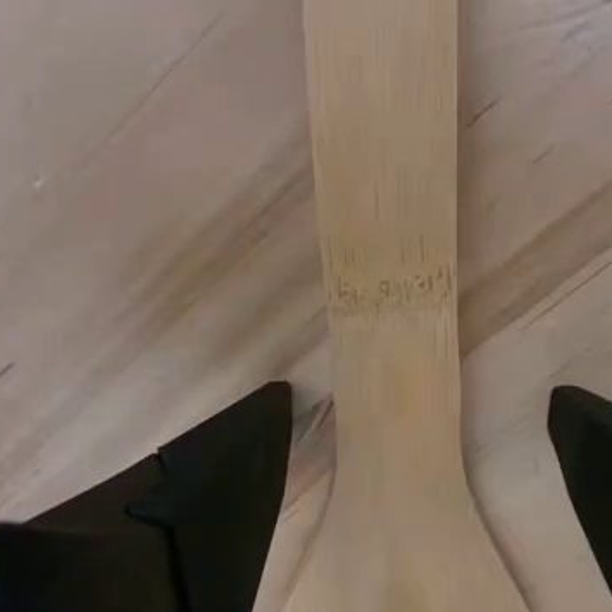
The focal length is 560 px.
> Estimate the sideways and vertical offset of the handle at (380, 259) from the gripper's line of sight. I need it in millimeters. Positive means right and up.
(-9, 33)
